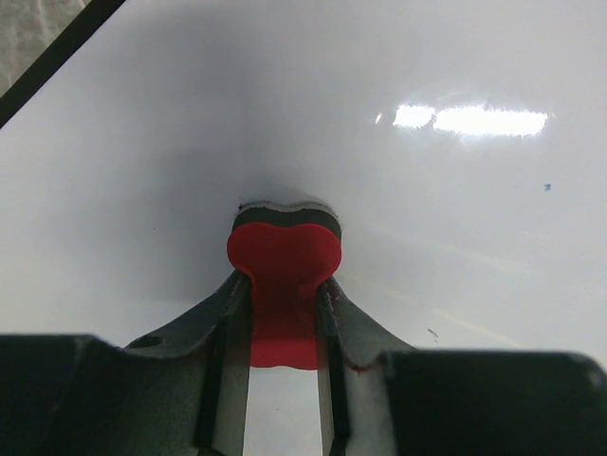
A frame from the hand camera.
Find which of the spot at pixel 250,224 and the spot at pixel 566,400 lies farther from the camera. spot at pixel 250,224
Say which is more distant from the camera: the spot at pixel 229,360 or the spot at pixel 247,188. spot at pixel 247,188
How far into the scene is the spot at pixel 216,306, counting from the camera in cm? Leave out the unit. 10.0
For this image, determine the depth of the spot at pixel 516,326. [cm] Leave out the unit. 16.1
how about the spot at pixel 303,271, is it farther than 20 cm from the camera no
